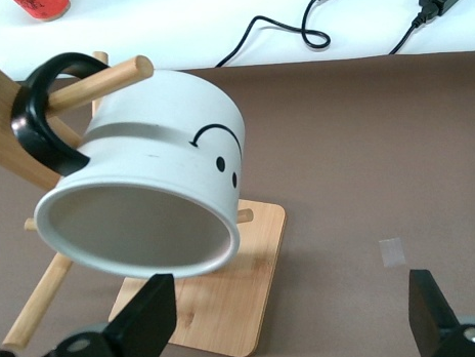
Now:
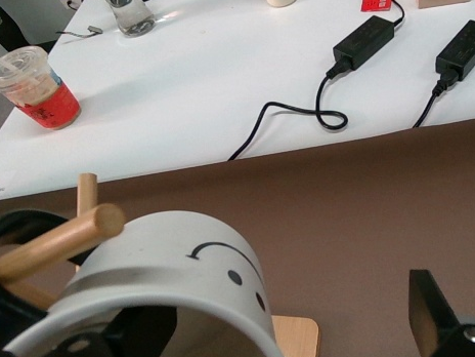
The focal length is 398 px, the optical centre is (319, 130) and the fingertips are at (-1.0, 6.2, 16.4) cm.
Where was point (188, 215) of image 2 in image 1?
[204, 85]
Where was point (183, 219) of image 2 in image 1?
[198, 89]
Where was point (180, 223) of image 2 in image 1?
[195, 94]
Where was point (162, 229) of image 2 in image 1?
[178, 94]
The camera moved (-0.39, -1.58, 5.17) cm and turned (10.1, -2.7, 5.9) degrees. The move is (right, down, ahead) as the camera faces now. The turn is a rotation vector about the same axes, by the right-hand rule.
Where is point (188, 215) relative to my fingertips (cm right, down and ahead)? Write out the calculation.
In image 1: (204, 85)
Lens distortion: small
Corrected for the turn = (204, 85) rotated by (-10.1, 2.7, -5.9) degrees = (224, 166)
Disparity in y = 166 − 215 = -49 px
Pixels from centre = 166 − 130 = 36 px
Depth = (focal length × move down − pixels from centre × move ahead) ÷ disparity = (398 × (-1.58) − 36 × 5.17) ÷ (-49) = (-628.84 − 186.12) ÷ (-49) = -814.96 ÷ (-49) = 16.6 cm
Right of the camera = (x − centre x) × depth ÷ focal length = (188 − 319) × 16.6 ÷ 398 = -5.5 cm
Down from the camera = (y − centre y) × depth ÷ focal length = (215 − 130) × 16.6 ÷ 398 = 3.5 cm
Offset = (right, down, depth) − fingertips = (-5.5, 3.5, 16.6) − (-1.0, 6.2, 16.4) = (-4.5, -2.7, 0.2) cm
If I closed now, would that point be between the fingertips? no
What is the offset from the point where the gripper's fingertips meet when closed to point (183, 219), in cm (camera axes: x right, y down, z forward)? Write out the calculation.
In image 1: (198, 89)
Lens distortion: small
Corrected for the turn = (198, 89) rotated by (-10.1, 2.7, -5.9) degrees = (218, 171)
Disparity in y = 171 − 219 = -48 px
Pixels from centre = 171 − 130 = 41 px
Depth = (focal length × move down − pixels from centre × move ahead) ÷ disparity = (398 × (-1.58) − 41 × 5.17) ÷ (-48) = (-628.84 − 211.97) ÷ (-48) = -840.81 ÷ (-48) = 17.5 cm
Right of the camera = (x − centre x) × depth ÷ focal length = (183 − 319) × 17.5 ÷ 398 = -6.0 cm
Down from the camera = (y − centre y) × depth ÷ focal length = (219 − 130) × 17.5 ÷ 398 = 3.9 cm
Offset = (right, down, depth) − fingertips = (-6.0, 3.9, 17.5) − (-1.0, 6.2, 16.4) = (-5.0, -2.3, 1.1) cm
If I closed now, would that point be between the fingertips? no
